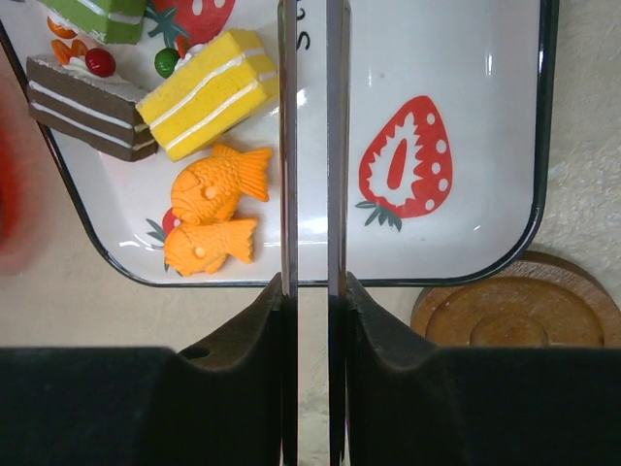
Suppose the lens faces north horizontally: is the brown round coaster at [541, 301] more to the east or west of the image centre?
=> east
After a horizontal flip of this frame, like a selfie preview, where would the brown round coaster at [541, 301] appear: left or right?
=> left
